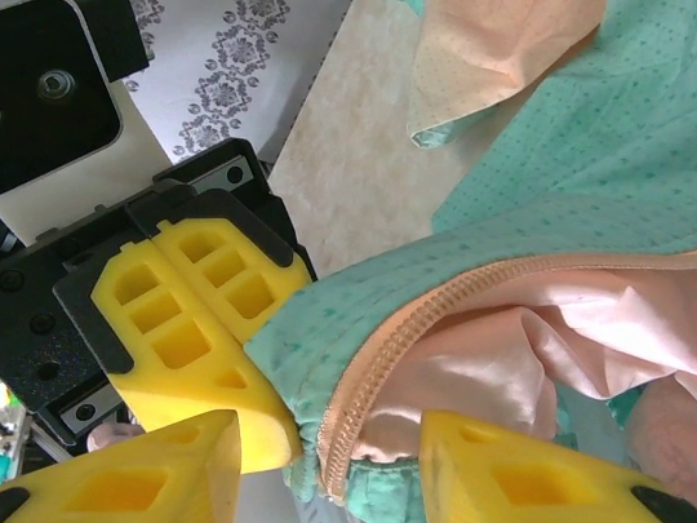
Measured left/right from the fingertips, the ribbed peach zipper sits 0.4 in right.
